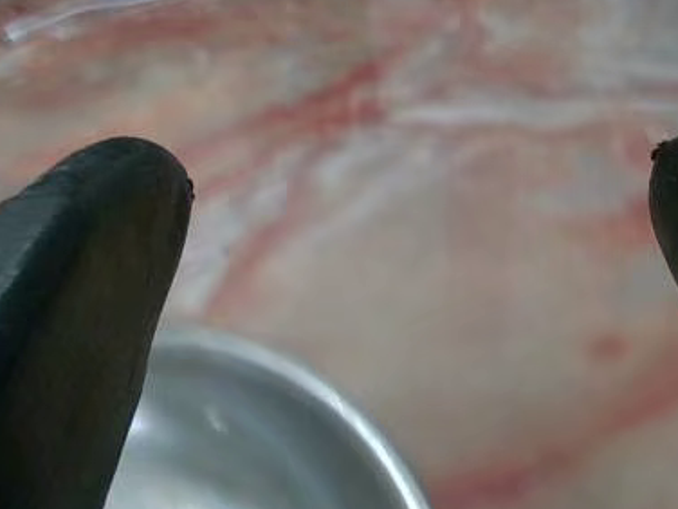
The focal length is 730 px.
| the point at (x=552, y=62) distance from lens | 38.6 cm |
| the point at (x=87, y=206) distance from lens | 7.5 cm |
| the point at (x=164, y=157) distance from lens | 9.7 cm |
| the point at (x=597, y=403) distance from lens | 19.5 cm |
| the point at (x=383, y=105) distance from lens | 37.2 cm |
